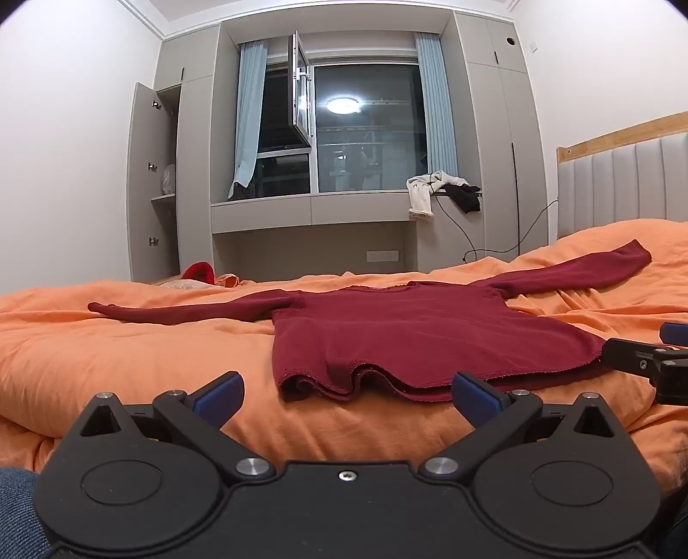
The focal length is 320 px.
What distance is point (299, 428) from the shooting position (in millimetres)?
217

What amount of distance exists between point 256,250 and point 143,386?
2477 millimetres

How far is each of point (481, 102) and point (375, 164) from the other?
1193 millimetres

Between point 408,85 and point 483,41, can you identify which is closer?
point 483,41

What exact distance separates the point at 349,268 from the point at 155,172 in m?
1.793

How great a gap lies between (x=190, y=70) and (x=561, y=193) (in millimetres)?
2742

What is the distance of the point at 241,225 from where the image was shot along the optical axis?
2.060 m

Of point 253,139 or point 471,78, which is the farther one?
point 253,139

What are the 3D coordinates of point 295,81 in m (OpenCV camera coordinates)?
(-0.403, -1.623, 1.972)

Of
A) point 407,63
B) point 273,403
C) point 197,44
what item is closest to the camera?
point 273,403

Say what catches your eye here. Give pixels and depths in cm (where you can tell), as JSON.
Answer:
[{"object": "grey padded headboard", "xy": [624, 181]}, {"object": "dark window", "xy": [370, 129]}, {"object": "window ledge", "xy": [310, 207]}, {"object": "orange duvet", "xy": [129, 366], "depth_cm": 24.8}]

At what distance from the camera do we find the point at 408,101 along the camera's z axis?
2.692 meters

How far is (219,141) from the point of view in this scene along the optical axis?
6.819ft

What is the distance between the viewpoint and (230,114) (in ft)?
7.211

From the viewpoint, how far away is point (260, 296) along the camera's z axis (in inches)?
24.64

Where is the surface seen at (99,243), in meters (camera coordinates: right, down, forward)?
(-1.567, -0.342, 1.530)

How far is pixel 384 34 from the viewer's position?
7.051 feet

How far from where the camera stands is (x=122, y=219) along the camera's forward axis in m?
1.738
